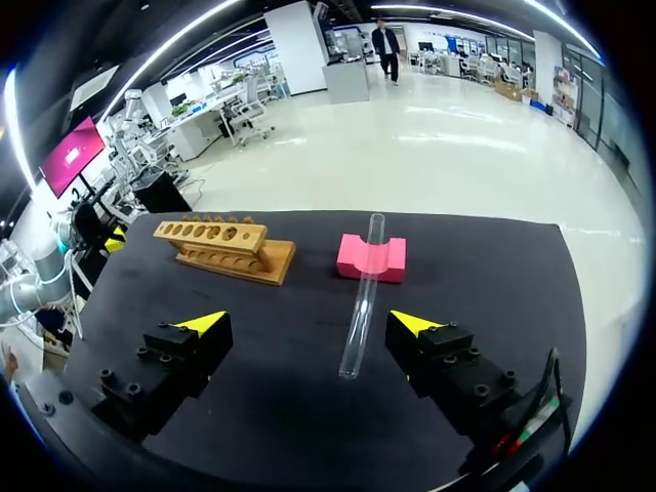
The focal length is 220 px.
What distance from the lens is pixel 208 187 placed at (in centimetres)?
228.3

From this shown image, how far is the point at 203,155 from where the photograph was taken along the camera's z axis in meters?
3.17

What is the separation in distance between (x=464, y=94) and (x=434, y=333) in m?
5.01

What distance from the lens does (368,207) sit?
4.968 ft

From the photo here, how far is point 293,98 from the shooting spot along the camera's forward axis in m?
4.18

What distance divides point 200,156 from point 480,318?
4.03m

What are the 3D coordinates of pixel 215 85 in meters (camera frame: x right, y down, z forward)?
(-2.098, -3.254, 3.396)

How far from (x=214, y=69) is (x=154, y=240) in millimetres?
5184

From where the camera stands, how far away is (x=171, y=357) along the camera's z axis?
2.25 inches

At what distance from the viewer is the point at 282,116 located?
133.48 inches

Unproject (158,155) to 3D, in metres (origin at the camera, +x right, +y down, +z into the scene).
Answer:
(-2.819, -1.506, 2.951)

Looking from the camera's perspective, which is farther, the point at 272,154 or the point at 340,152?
the point at 272,154

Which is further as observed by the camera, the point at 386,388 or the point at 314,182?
the point at 314,182

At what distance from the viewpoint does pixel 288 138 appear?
2.61 metres

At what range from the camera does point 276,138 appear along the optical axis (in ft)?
8.94

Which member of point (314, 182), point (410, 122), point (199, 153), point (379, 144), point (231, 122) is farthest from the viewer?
point (199, 153)

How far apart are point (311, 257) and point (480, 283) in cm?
23.9

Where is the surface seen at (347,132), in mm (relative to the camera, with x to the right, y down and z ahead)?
(403, -1281, 2382)

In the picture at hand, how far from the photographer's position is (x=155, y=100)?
12.892 feet

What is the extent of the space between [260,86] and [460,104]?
4.24 m

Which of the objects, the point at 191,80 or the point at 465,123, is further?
the point at 191,80

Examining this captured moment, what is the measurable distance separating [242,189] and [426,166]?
1.77 metres

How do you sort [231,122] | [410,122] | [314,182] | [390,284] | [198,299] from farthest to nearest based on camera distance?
[231,122], [410,122], [314,182], [198,299], [390,284]
